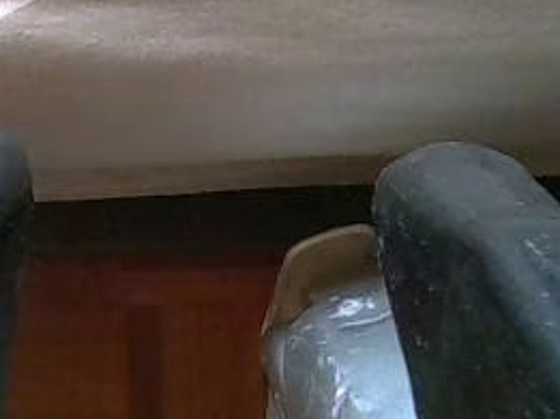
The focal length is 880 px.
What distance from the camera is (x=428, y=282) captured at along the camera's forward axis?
93 millimetres

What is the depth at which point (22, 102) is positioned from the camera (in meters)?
0.213

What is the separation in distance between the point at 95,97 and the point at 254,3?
4.7 centimetres

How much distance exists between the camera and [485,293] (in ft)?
0.256

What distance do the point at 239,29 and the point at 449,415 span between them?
0.136 meters

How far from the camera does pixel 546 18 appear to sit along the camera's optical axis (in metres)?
0.211

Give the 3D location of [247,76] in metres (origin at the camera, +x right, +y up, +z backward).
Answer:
(-0.008, 0.033, -0.215)

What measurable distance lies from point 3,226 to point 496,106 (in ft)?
0.566

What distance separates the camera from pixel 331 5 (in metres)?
0.205

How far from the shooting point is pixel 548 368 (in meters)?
0.069

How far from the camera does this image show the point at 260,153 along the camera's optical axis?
234 mm

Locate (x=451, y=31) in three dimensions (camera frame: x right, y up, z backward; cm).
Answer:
(4.0, 4.3, -21.2)

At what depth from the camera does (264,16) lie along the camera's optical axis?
0.675ft

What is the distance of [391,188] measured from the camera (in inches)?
3.96

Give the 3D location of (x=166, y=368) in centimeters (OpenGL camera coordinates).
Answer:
(-8.4, -11.5, -63.7)
